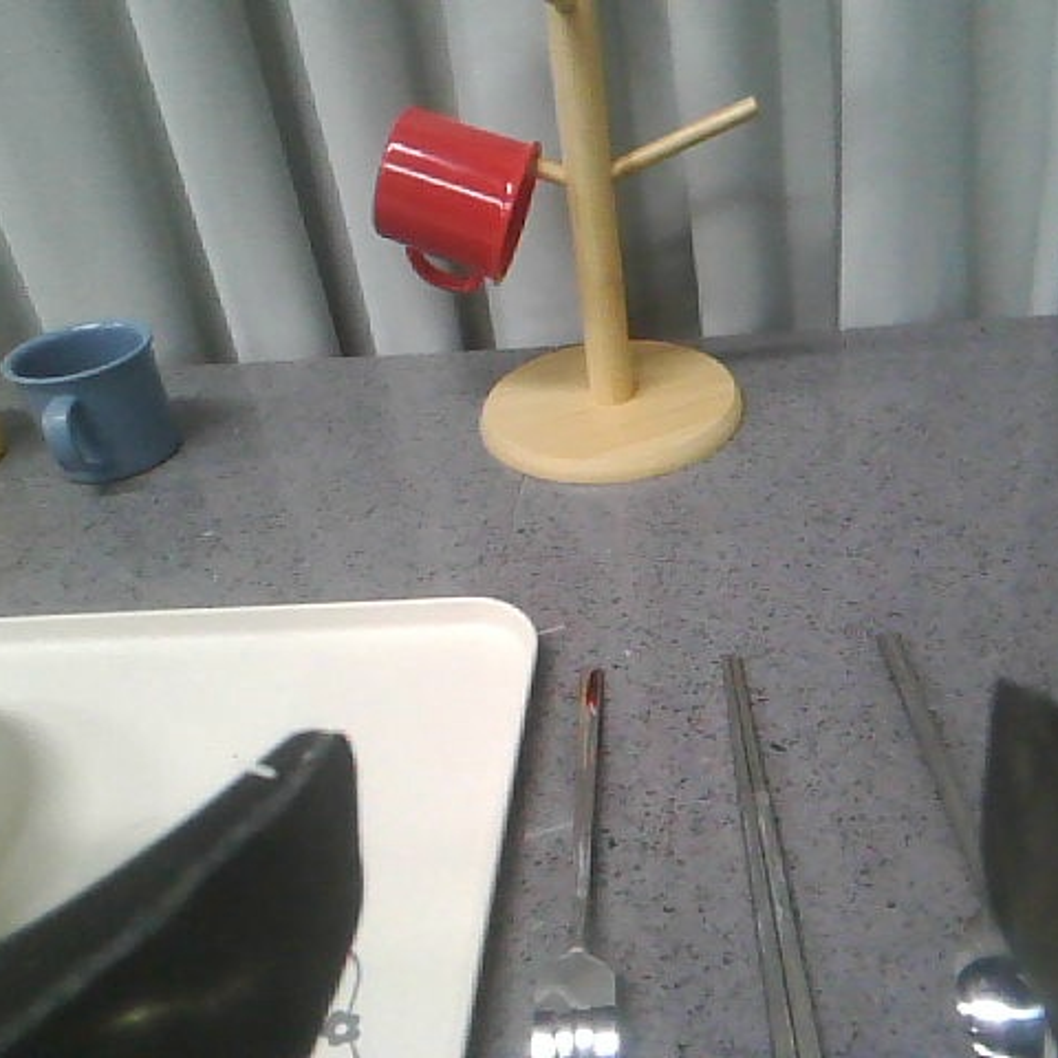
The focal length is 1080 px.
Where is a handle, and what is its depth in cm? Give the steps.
Position in the image: (78, 457)
Edge pixels: (52, 400), (85, 470)
Apparent span = sqrt((85 - 52)^2 + (470 - 400)^2) = 77 px
Real span: about 4.1 cm
Distance = focal length * real span / apparent span = 1080 * 4.1 / 77 = 57.5 cm
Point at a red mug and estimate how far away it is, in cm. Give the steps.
Position in the image: (455, 186)
Edge pixels: (377, 181), (520, 225)
Apparent span = sqrt((520 - 377)^2 + (225 - 181)^2) = 150 px
Real span: about 7.0 cm
Distance = focal length * real span / apparent span = 1080 * 7.0 / 150 = 50.4 cm
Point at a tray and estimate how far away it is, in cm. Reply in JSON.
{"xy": [122, 717], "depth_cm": 43.1}
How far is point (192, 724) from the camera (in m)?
0.428
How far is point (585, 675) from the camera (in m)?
0.440
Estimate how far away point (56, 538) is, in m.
0.550
